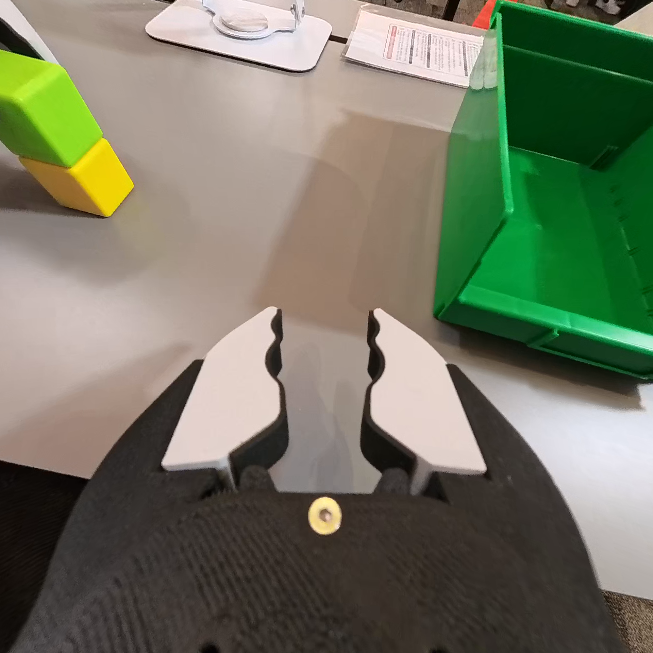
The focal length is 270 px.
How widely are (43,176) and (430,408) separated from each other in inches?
11.34

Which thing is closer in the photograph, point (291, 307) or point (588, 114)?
point (291, 307)

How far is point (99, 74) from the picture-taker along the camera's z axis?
1.009 feet

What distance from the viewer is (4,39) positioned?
164mm

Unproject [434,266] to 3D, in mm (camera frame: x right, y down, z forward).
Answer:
(93, -52, 237)

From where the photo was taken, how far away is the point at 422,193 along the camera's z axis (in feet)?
0.91

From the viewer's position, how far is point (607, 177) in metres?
0.31

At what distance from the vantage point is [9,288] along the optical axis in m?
0.19

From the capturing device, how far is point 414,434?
2.76 inches

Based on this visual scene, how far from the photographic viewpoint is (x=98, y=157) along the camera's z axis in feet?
0.66

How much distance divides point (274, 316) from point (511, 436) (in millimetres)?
91

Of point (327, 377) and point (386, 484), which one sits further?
point (327, 377)

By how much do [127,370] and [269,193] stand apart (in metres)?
0.19

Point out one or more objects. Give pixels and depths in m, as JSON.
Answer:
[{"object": "yellow cube", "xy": [84, 183], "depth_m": 0.195}, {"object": "printed sheet", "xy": [413, 53], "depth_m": 0.411}, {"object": "green plastic bin", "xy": [477, 212], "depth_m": 0.161}, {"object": "green cube", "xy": [42, 116], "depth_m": 0.162}]

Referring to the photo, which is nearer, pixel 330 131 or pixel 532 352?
pixel 532 352

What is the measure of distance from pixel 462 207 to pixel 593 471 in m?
0.19

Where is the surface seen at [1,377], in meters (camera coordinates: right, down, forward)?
(-0.195, 0.031, 0.165)

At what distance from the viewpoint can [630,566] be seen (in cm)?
15.5
